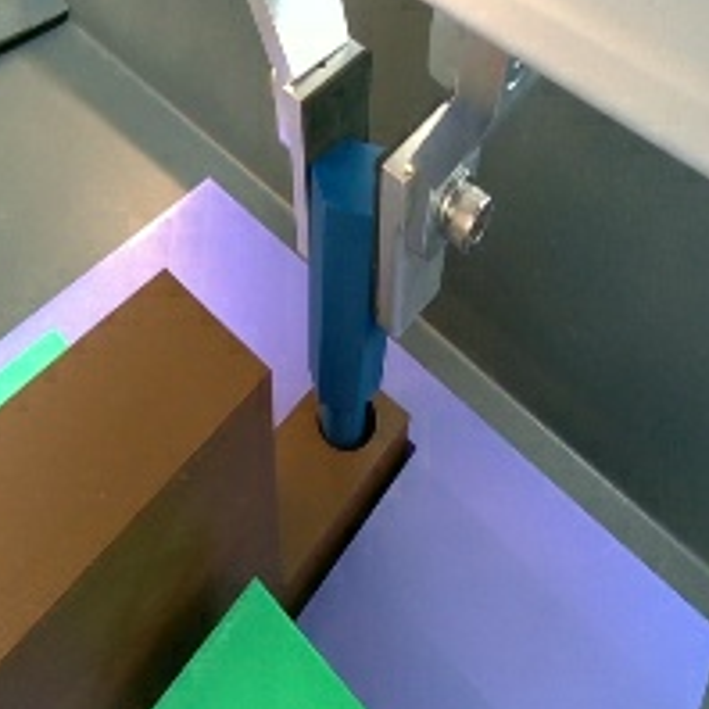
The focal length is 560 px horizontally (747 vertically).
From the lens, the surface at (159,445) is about 8.3 cm away.
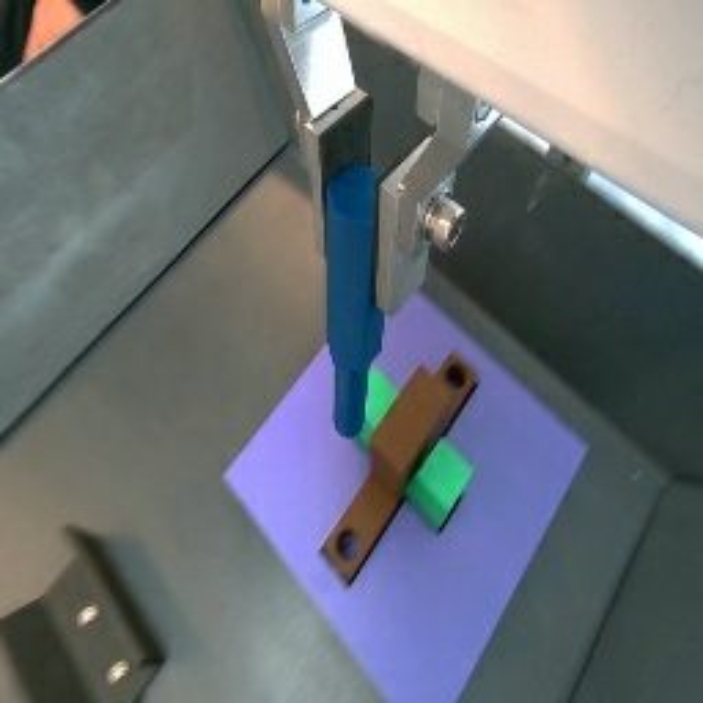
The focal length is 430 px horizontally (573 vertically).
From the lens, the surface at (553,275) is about 41.2 cm away.
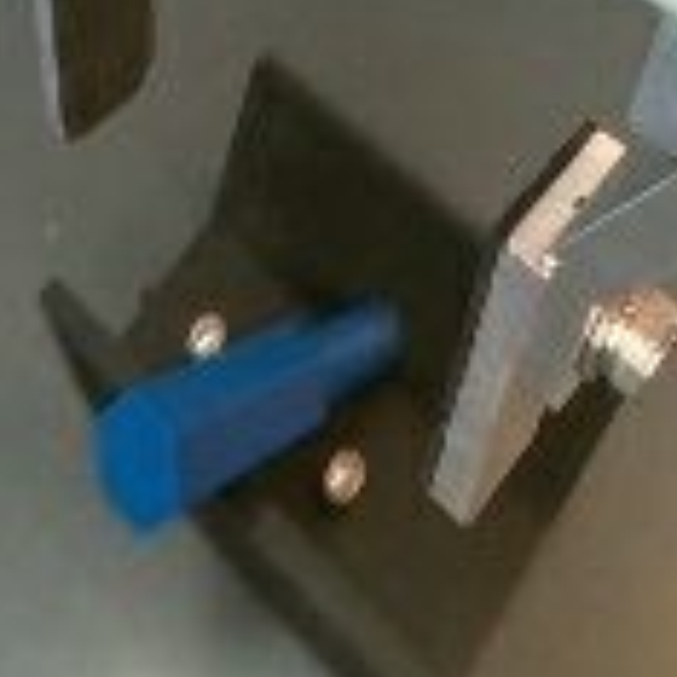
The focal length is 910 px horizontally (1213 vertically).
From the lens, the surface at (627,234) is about 10.6 cm away.
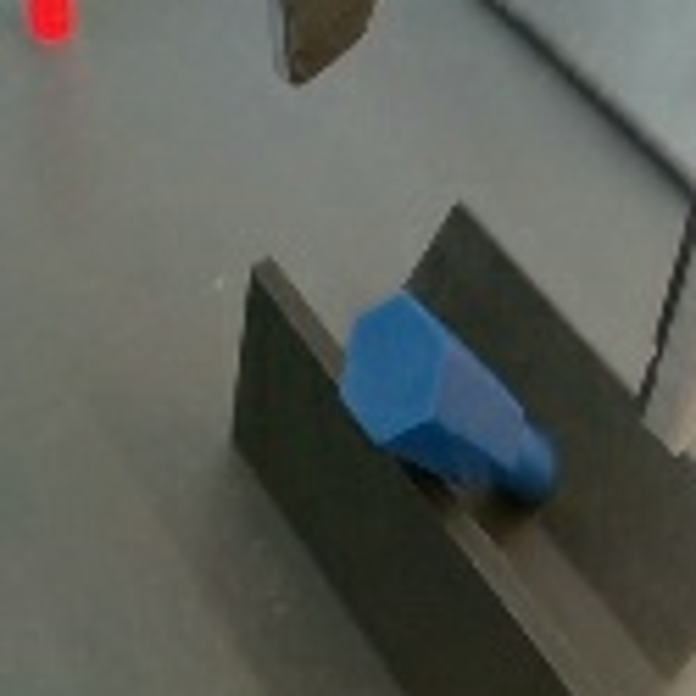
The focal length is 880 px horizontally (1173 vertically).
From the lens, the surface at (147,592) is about 22.1 cm away.
